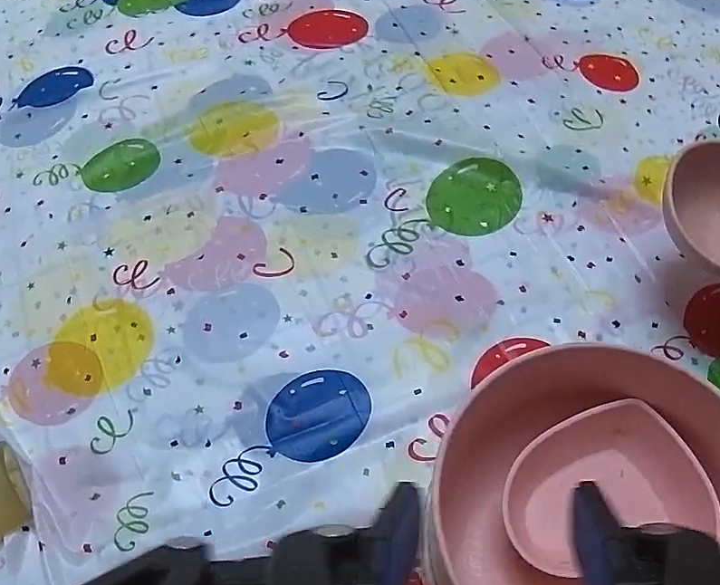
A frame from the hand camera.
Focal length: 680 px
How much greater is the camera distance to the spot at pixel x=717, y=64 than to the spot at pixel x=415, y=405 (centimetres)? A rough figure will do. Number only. 14
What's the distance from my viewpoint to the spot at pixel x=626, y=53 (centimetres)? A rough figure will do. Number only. 42
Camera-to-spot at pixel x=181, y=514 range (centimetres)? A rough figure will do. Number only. 26
